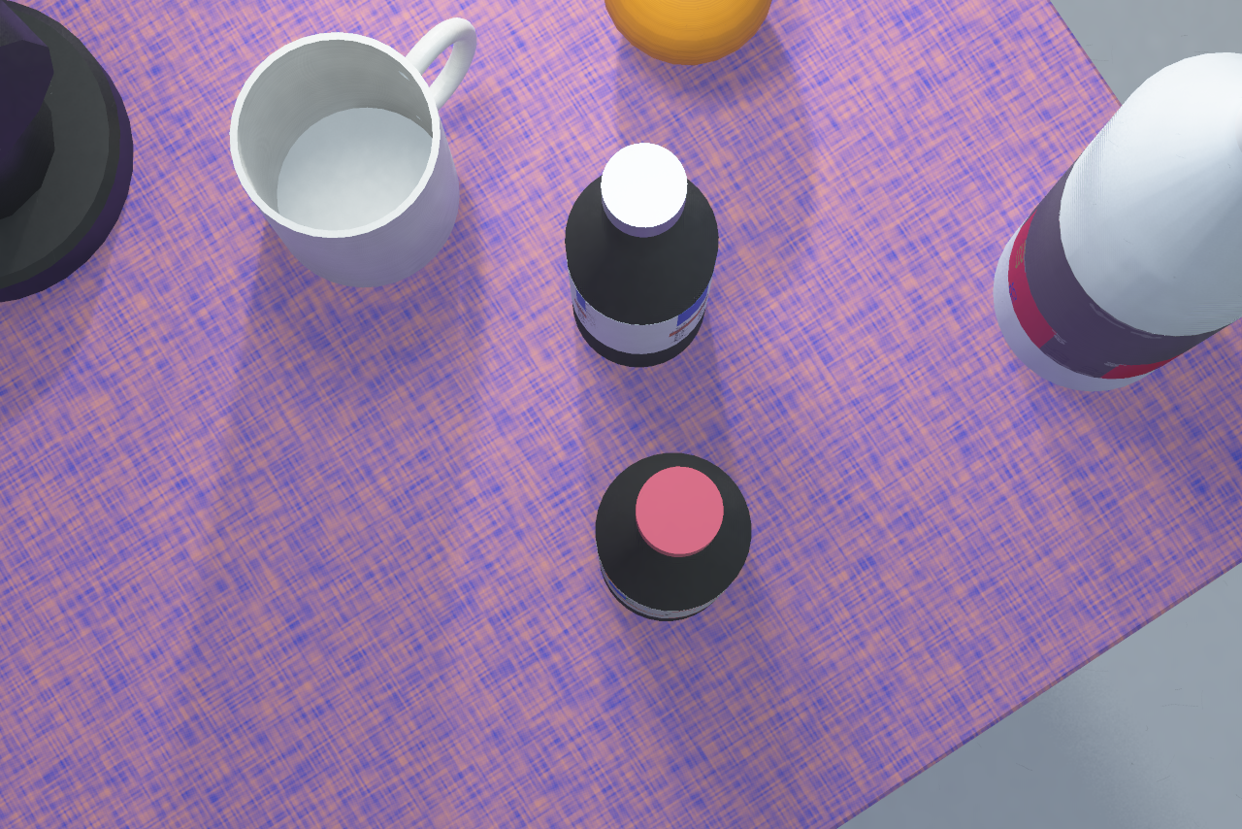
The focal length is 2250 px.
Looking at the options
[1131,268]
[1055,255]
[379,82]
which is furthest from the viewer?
[379,82]

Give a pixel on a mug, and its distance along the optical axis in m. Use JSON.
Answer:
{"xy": [353, 151], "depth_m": 1.016}

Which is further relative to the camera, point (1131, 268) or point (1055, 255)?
point (1055, 255)

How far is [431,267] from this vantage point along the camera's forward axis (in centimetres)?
101.3

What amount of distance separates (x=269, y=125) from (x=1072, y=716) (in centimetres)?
89.5

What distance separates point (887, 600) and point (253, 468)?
0.288 meters

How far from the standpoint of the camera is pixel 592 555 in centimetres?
99.7

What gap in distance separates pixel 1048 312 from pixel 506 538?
258 mm

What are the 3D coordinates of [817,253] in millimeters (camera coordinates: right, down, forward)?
(89, -72, 1014)

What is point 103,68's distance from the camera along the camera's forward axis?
100.8 cm

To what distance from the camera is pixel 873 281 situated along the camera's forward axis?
39.86 inches

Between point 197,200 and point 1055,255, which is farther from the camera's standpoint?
point 197,200

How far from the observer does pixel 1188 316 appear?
0.813 meters

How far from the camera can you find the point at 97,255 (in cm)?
101.4

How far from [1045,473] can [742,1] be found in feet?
0.814

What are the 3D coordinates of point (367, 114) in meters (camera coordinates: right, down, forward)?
(-0.115, -0.136, 1.018)

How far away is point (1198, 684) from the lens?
1.640 meters

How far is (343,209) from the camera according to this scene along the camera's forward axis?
1.013 m
